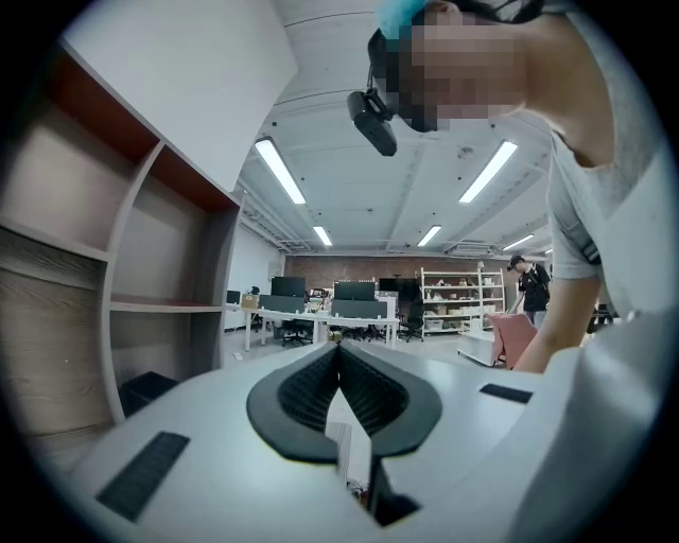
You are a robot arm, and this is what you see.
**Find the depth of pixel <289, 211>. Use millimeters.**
~3541mm

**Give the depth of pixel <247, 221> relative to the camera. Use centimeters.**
~360.1cm

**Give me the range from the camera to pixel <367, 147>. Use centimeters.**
~183.6cm

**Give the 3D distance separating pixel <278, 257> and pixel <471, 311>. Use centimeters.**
~634.6cm

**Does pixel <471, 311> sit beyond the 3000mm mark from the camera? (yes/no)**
yes

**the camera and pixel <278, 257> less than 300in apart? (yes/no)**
yes

